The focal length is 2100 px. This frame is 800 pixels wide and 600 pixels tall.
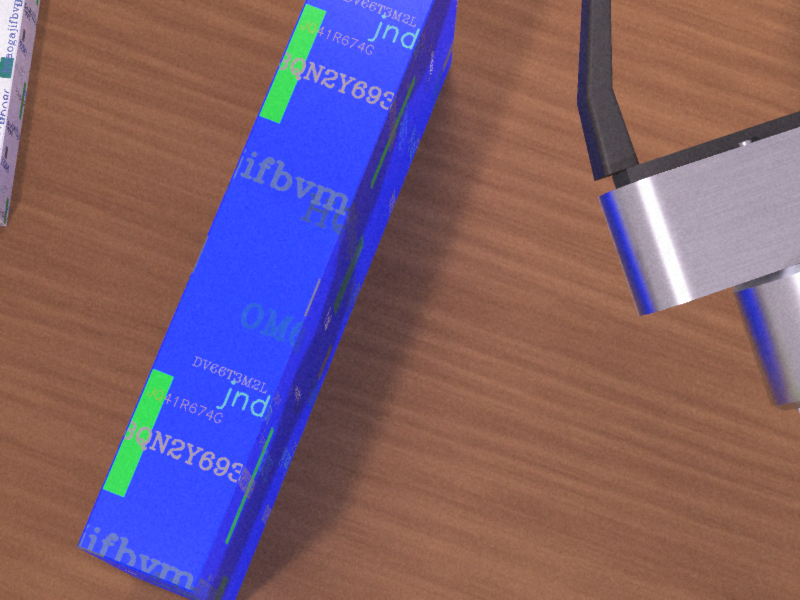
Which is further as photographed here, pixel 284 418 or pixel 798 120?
pixel 284 418

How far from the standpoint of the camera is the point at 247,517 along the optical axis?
0.956 metres

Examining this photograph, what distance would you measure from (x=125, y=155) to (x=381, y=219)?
146 millimetres

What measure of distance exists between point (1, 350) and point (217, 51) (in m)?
0.193

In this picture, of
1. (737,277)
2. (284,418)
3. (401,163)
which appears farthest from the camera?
(401,163)

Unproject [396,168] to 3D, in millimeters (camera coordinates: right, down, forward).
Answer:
(-2, -64, 1026)

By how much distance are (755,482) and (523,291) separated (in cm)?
15.3

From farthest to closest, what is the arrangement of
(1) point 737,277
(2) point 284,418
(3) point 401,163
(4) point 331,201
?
(3) point 401,163
(2) point 284,418
(4) point 331,201
(1) point 737,277

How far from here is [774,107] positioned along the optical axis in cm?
110.3

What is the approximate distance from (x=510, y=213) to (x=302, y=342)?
220 millimetres

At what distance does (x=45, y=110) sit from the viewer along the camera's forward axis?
1100 millimetres

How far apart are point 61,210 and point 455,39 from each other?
225 mm

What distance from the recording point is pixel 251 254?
884mm

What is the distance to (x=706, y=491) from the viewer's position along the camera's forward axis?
106.4cm

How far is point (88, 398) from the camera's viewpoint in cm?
107.1

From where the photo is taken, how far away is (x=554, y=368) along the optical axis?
3.528 feet

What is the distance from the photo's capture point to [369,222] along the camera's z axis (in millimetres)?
995

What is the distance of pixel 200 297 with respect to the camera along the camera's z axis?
88.0 centimetres

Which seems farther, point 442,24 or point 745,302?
point 442,24

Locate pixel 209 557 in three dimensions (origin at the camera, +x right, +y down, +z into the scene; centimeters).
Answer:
(-7.9, 10.6, 86.6)

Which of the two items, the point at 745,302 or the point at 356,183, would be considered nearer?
the point at 745,302

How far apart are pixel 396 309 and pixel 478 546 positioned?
12.8 cm

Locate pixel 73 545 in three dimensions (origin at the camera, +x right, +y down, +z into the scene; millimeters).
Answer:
(-164, 123, 1057)
